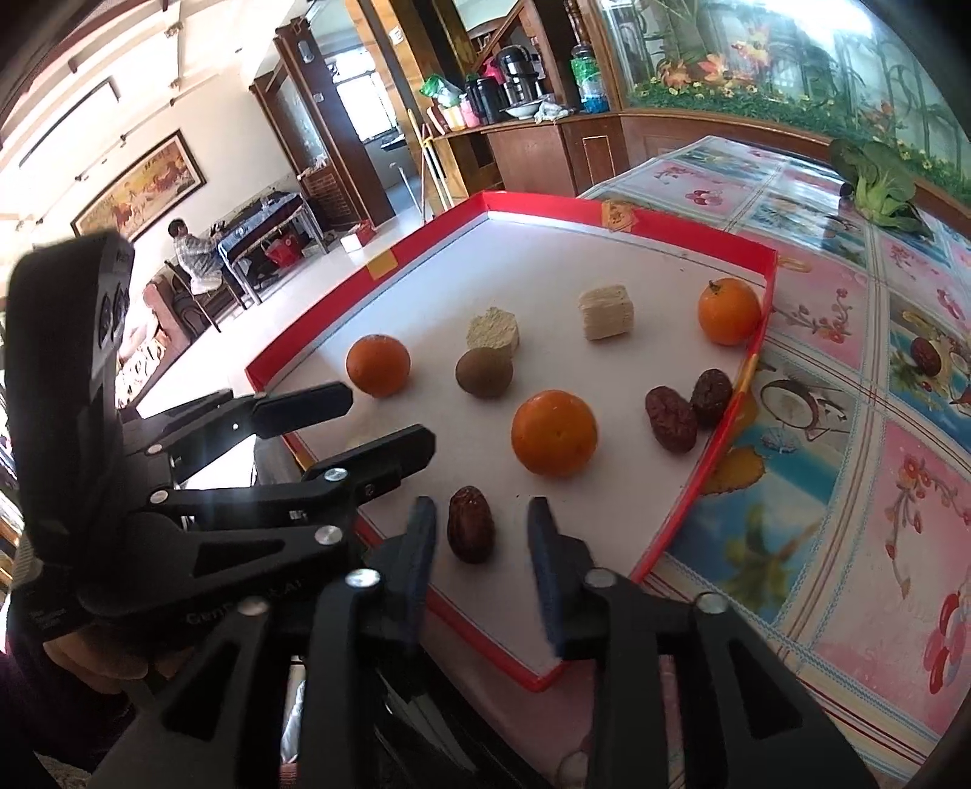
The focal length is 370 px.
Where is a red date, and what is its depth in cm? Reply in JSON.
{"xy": [470, 530], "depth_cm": 12.4}
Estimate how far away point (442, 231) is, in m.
0.296
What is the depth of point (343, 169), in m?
2.780
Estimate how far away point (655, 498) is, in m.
0.126
